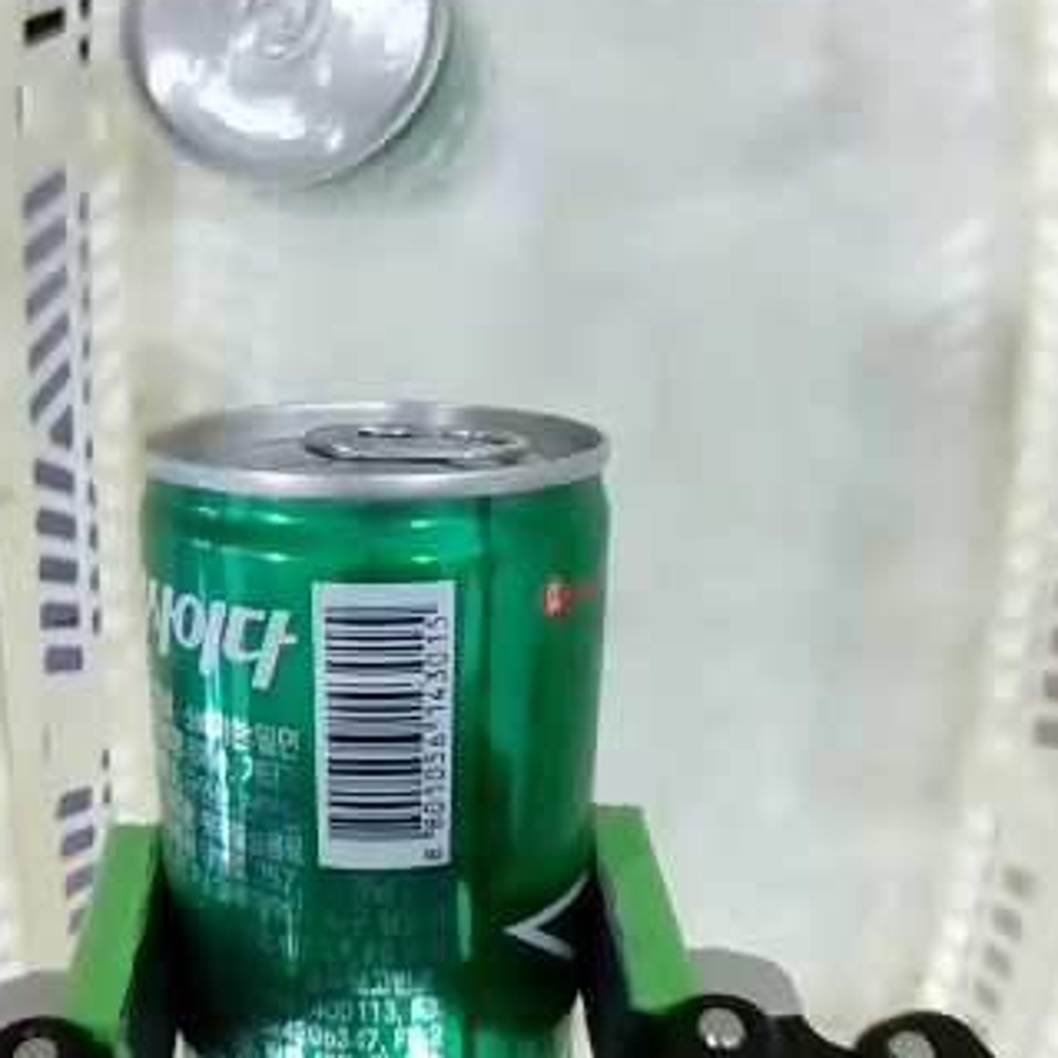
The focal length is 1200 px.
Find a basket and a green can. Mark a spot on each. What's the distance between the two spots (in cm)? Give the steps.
Basket: at (940, 157), depth ≈ 27.1 cm
Green can: at (373, 572), depth ≈ 11.1 cm
Difference across the image ≈ 17.6 cm
Depth difference = 27.1 - 11.1 = 16.0 cm
Distance = √(difference across the image² + depth difference²) = √(17.6² + 16.0²) = 23.8 cm
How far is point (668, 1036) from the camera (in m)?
0.101
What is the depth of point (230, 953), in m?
0.122
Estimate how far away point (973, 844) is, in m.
0.296
